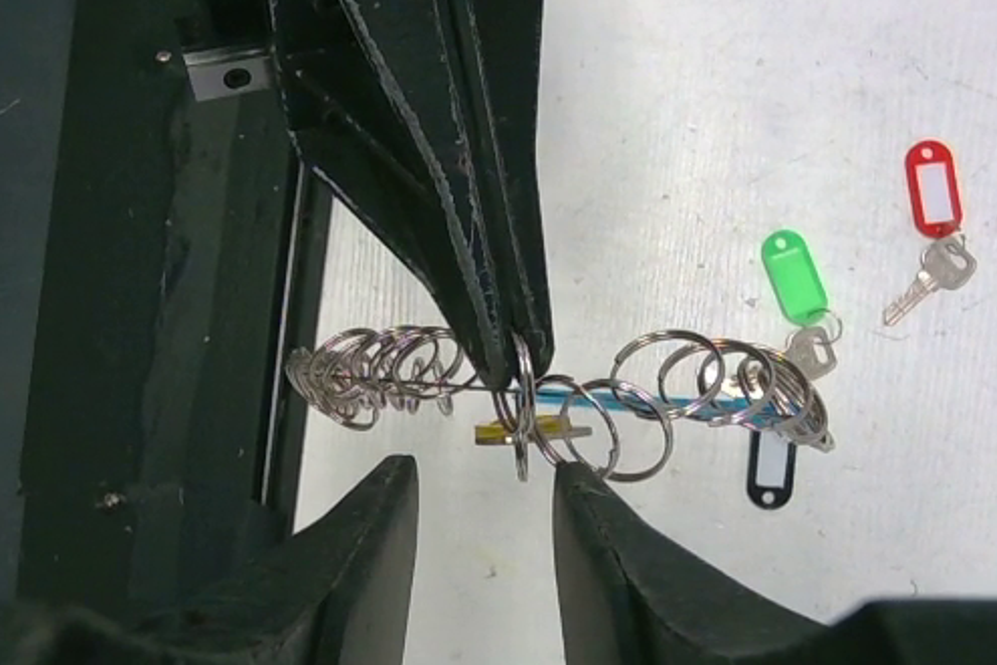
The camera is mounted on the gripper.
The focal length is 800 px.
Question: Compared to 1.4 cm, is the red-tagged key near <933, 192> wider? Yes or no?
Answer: Yes

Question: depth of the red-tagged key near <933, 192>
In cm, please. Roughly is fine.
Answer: About 39 cm.

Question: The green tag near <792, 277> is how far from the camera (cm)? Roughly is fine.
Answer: Depth: 40 cm.

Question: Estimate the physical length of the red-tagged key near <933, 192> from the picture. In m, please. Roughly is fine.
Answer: That's around 0.05 m.

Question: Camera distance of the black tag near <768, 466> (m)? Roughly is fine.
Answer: About 0.39 m.

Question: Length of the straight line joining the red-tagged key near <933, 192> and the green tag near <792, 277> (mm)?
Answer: Close to 82 mm.

